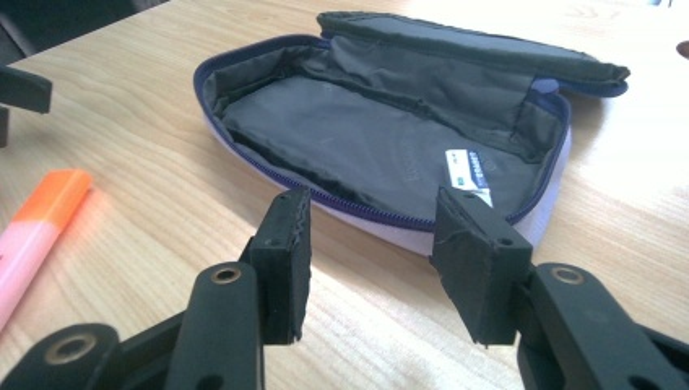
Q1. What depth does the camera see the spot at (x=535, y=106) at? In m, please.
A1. 0.198

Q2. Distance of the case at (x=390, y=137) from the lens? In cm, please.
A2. 22.3

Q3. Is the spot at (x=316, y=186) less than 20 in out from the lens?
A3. Yes.

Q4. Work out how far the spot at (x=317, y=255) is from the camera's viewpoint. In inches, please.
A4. 6.9

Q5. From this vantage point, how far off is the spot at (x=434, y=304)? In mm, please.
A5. 155

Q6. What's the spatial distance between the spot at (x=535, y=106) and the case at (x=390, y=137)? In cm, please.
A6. 8.3

